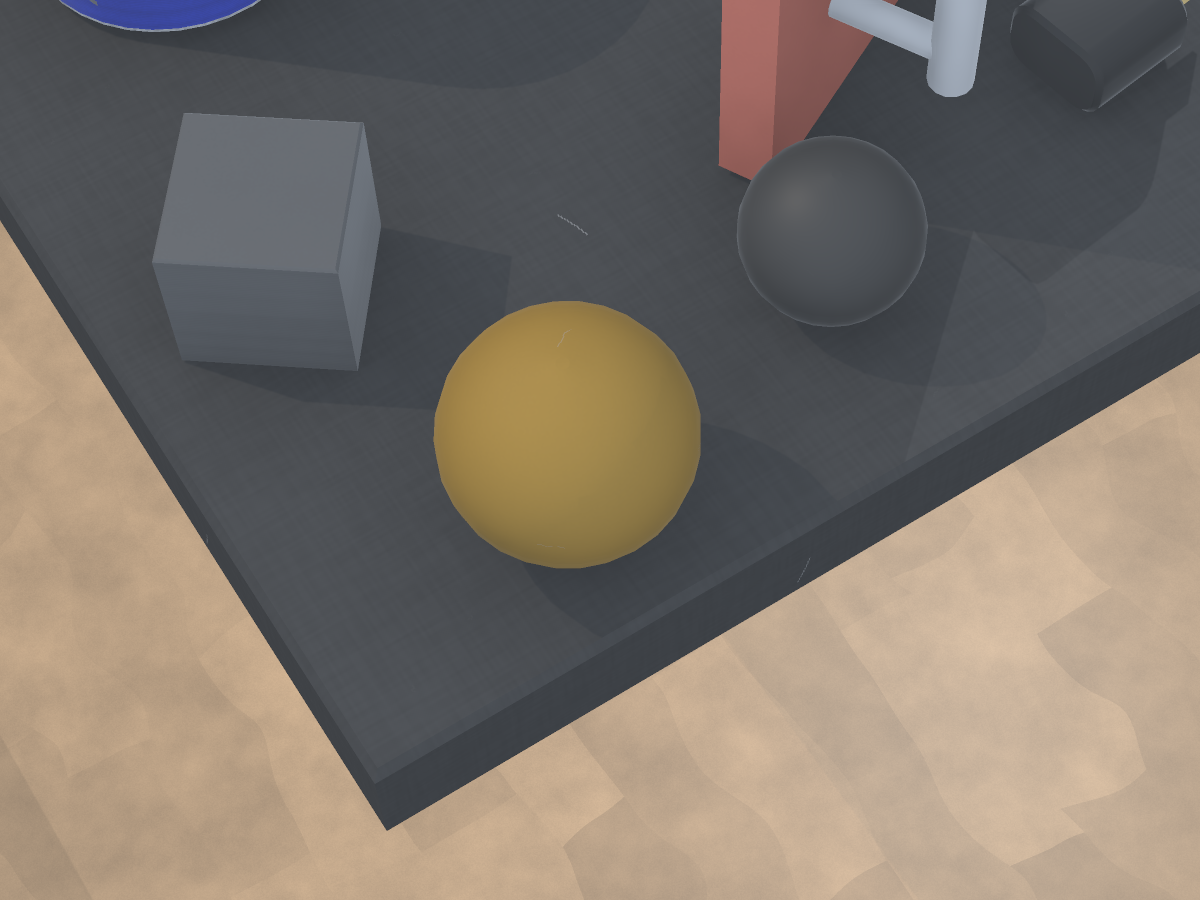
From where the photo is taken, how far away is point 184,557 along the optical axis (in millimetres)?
1589

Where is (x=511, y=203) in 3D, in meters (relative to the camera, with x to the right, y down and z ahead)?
(-0.021, -0.059, 0.617)

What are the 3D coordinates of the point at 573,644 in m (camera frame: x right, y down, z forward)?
(-0.006, 0.042, 0.558)

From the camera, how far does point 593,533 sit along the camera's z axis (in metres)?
0.532

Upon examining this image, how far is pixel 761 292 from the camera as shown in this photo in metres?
0.582

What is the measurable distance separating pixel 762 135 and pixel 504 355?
10.2 cm

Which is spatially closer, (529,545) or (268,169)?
(529,545)

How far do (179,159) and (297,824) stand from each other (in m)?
0.968

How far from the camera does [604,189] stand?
61.8 cm

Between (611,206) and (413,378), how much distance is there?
2.58 inches

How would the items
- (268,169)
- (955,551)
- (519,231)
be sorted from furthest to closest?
1. (955,551)
2. (519,231)
3. (268,169)

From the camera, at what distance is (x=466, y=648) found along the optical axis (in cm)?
55.8

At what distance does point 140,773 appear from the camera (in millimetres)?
1517

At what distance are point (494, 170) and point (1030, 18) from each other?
0.435 ft

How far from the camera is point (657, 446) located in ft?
1.738

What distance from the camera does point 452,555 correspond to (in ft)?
1.868

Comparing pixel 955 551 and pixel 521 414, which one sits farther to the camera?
pixel 955 551
